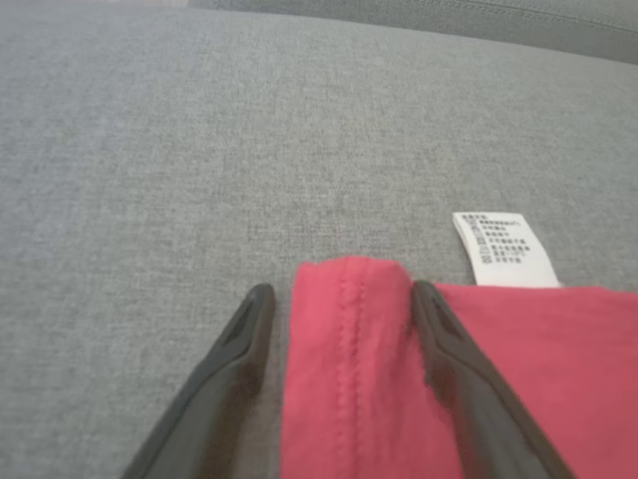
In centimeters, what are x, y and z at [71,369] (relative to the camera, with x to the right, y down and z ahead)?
(-5.9, 3.1, 8.6)

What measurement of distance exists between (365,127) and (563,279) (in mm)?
89

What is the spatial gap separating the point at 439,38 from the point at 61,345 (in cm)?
22.7

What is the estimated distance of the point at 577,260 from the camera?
0.114m

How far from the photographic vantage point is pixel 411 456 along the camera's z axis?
75 millimetres

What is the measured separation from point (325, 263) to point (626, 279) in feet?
0.331

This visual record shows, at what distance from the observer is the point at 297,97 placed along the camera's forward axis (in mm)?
154

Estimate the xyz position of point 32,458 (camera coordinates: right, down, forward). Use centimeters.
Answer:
(-6.2, 4.7, 7.6)

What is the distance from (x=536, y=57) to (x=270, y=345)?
0.222m

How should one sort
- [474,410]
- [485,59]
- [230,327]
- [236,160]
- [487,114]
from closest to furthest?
[474,410]
[230,327]
[236,160]
[487,114]
[485,59]

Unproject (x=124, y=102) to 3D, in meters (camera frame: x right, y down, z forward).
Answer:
(-0.073, -0.052, 0.144)

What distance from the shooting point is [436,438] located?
0.078m

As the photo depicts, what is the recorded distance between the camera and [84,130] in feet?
0.436

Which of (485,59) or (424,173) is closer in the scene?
(424,173)

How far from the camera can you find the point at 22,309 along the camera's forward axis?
0.094 metres

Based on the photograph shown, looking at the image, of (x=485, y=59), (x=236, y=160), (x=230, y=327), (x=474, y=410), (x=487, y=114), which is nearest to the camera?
(x=474, y=410)

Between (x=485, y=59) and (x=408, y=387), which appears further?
(x=485, y=59)

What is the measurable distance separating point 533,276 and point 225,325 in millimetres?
91

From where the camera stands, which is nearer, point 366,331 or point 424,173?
point 366,331

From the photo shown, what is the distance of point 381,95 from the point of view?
16.0 centimetres

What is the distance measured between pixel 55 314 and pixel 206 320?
38mm

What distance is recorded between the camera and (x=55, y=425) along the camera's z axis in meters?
0.079

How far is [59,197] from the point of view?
0.377 feet
